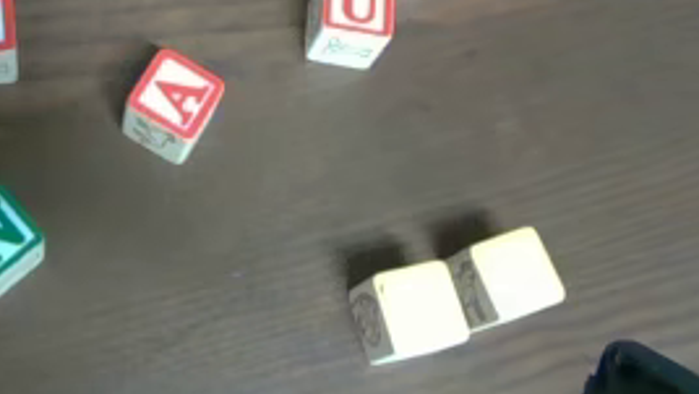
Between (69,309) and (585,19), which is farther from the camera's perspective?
(585,19)

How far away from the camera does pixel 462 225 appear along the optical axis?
380 mm

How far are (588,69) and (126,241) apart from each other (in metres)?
0.234

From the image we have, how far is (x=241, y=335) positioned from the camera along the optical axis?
0.335 m

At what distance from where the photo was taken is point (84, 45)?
0.348 meters

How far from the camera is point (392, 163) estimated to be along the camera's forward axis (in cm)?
37.8

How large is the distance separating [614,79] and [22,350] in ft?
0.969

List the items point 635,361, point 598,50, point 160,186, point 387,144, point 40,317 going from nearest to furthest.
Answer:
1. point 635,361
2. point 40,317
3. point 160,186
4. point 387,144
5. point 598,50

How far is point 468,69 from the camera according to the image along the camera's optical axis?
40.6 centimetres

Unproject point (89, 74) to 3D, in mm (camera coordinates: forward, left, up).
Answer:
(345, 110, 51)

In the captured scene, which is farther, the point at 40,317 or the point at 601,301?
the point at 601,301

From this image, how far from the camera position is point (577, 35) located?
43.1cm

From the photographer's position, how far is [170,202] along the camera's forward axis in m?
0.341

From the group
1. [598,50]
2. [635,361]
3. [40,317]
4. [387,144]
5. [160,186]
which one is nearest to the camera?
[635,361]

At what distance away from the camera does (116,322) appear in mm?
320

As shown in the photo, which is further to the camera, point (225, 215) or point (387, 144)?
point (387, 144)

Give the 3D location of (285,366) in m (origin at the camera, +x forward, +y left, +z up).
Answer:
(0.337, 0.026, -0.064)

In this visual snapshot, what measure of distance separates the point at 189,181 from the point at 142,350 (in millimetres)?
70

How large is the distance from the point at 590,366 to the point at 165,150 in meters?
0.192

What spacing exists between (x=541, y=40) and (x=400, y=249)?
0.131 m

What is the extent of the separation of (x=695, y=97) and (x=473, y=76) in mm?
111

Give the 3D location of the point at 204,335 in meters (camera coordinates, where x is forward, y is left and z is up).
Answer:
(0.330, 0.056, -0.053)

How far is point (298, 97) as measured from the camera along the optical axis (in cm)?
37.4
